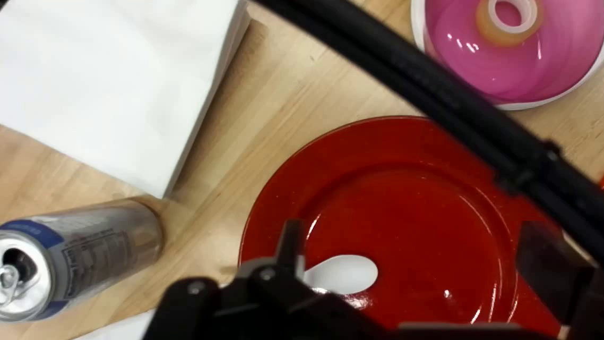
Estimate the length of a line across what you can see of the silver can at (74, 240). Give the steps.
Real span ≈ 6.1 cm
Opposite edges: (69, 210), (85, 297)
Span in the image = √((85 − 69)² + (297 − 210)²) = 88 px
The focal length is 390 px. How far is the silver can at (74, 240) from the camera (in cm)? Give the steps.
Distance = focal length × real span ÷ span in the image = 390 × 6.1 ÷ 88 = 27.0 cm
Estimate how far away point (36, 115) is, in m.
0.310
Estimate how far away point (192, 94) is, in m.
0.306
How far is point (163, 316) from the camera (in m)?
0.094
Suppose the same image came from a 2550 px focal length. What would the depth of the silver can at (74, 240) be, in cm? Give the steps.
Distance = focal length × real span ÷ span in the image = 2550 × 6.1 ÷ 88 = 176.8 cm
